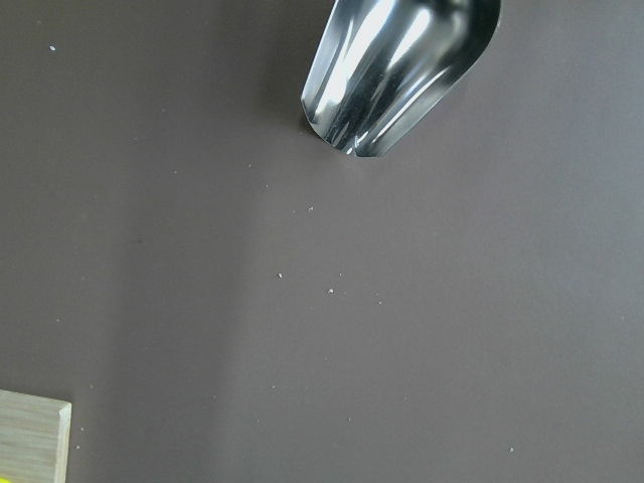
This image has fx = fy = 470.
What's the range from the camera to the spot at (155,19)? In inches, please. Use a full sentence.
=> Seen from the camera, the spot at (155,19) lies at a depth of 12.6 inches.
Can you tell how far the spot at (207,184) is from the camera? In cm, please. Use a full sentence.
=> The camera is separated from the spot at (207,184) by 33.6 centimetres.
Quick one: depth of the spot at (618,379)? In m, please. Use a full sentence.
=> Relative to the camera, the spot at (618,379) sits at a depth of 0.356 metres.
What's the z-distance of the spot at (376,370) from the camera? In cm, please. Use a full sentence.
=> The z-distance from the camera to the spot at (376,370) is 35.5 centimetres.
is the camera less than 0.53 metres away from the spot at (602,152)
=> yes
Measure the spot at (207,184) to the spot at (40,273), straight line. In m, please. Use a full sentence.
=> The actual distance between the spot at (207,184) and the spot at (40,273) is close to 0.142 metres.
